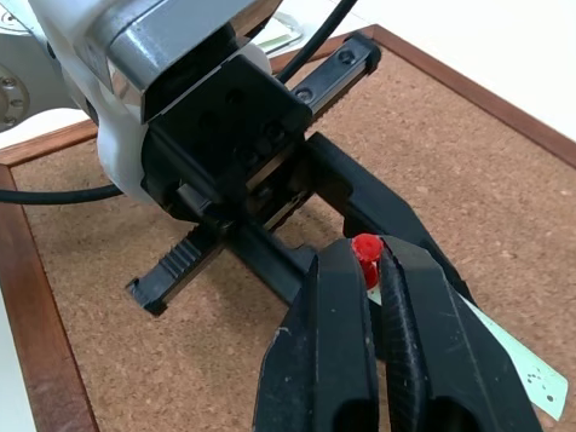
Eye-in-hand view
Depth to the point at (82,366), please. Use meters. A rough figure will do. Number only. 0.19
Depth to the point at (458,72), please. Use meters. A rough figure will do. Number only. 0.33
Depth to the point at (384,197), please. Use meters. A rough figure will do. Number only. 0.14
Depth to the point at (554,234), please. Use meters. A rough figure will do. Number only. 0.22
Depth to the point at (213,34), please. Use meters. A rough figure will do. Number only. 0.09
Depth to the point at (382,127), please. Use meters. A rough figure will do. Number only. 0.28
